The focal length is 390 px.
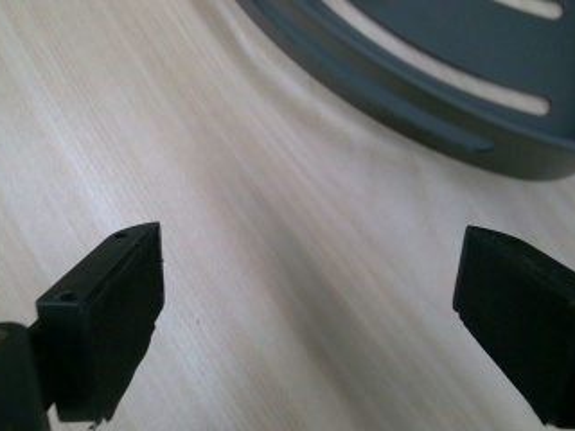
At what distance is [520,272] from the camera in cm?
7.6

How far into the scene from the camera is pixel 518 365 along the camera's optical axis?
0.08 meters

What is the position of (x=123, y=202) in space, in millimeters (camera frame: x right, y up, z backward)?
(-69, 6, -160)

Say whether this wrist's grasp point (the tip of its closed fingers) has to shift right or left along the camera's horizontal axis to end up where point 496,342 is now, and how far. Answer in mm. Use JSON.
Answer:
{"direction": "right", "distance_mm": 40}

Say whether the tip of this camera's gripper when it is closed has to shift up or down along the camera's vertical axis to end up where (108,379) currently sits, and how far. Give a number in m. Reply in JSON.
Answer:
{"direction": "down", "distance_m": 0.022}

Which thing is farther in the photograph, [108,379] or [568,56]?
[568,56]

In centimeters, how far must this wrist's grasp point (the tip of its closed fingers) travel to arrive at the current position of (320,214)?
4.8

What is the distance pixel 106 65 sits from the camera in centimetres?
16.4

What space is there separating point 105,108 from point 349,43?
0.10m

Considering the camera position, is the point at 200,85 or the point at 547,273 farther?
the point at 200,85

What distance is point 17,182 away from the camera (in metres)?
0.16

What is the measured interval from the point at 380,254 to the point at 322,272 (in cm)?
2.4

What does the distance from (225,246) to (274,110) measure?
6.0 cm

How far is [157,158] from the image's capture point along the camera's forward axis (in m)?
0.16

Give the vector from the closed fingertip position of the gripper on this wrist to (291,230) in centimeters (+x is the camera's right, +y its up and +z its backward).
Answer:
(-0.2, 0.0, -4.7)

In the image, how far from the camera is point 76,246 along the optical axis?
15.9cm

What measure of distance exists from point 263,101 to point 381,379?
0.401ft

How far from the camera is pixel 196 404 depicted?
0.15 m

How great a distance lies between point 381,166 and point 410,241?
0.107 ft

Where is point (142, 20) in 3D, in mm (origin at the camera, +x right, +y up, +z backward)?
(-62, 84, -165)

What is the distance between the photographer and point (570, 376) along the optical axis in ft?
0.21

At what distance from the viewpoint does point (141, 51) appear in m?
0.16

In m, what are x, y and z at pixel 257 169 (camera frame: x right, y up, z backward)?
(-0.012, 0.019, -0.161)

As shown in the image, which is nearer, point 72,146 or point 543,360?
point 543,360
